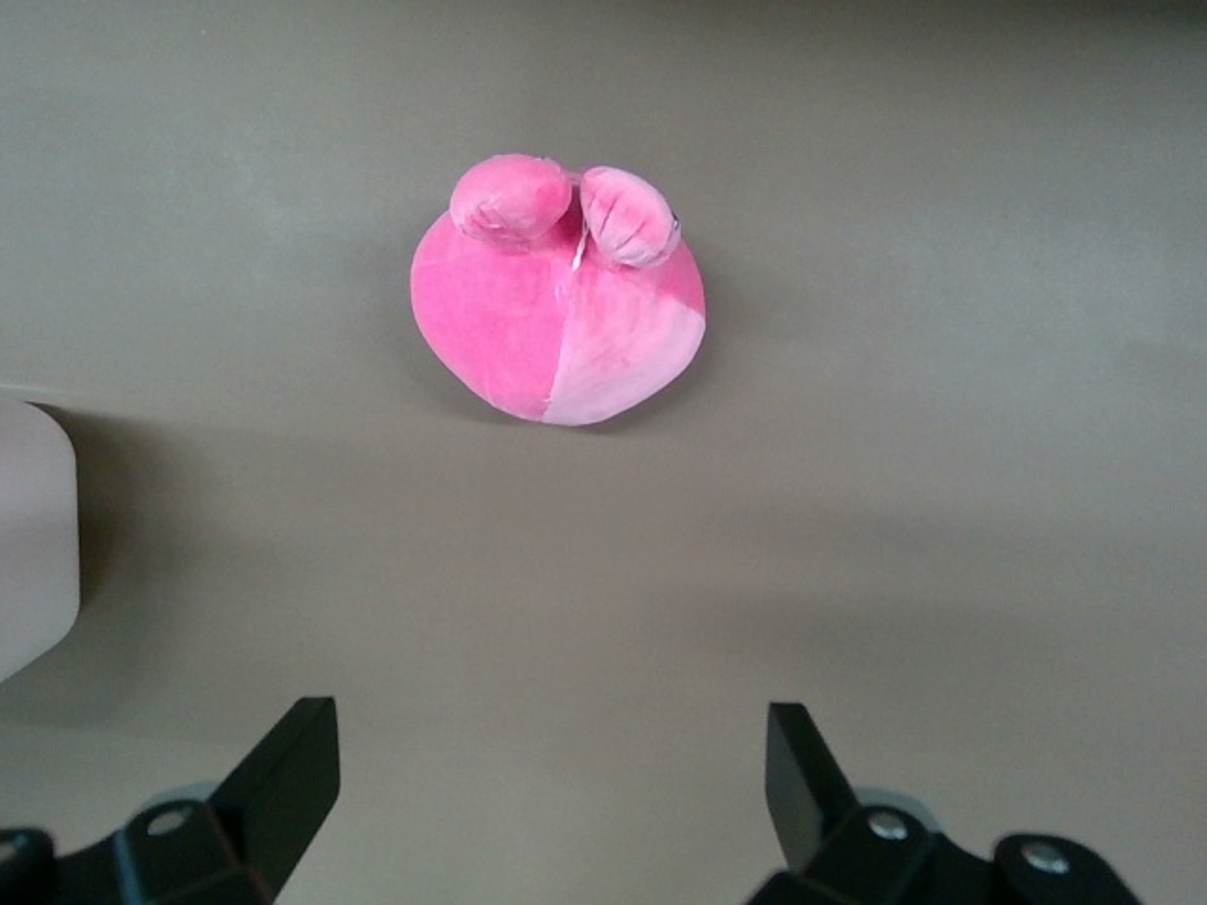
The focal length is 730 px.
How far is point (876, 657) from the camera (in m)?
0.582
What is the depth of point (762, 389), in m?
0.546
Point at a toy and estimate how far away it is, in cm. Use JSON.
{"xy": [557, 313], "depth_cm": 39.0}
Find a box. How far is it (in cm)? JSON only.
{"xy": [29, 538], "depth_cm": 48.4}
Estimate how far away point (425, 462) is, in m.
0.553
